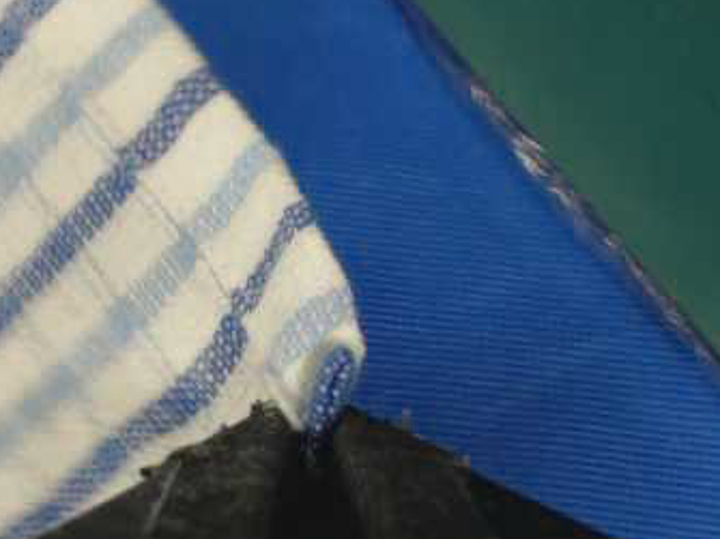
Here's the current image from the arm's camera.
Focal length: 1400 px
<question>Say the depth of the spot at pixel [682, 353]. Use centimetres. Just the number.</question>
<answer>23.9</answer>
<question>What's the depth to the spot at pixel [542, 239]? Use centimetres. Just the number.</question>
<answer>24.8</answer>
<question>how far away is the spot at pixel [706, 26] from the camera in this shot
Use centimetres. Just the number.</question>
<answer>26.0</answer>
